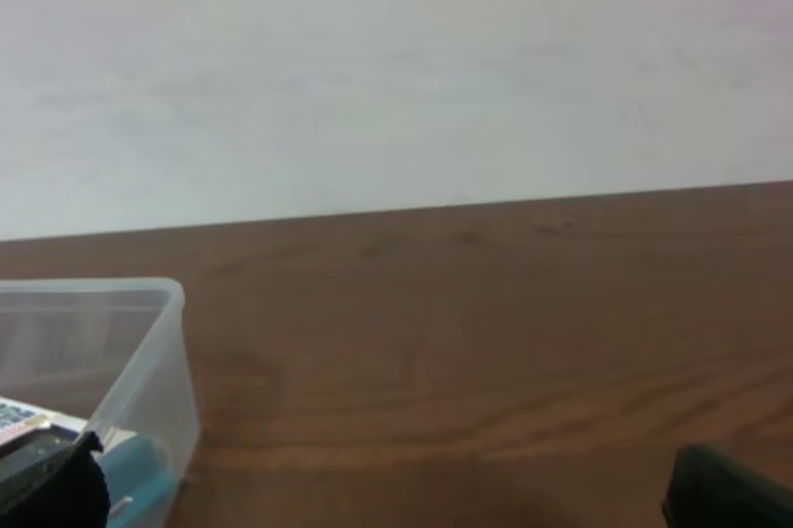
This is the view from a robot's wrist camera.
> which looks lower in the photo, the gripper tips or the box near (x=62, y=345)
the gripper tips
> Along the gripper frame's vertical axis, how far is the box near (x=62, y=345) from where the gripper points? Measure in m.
down: 0.106 meters
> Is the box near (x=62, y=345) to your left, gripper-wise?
yes
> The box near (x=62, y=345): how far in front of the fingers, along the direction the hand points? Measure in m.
approximately 0.222 meters
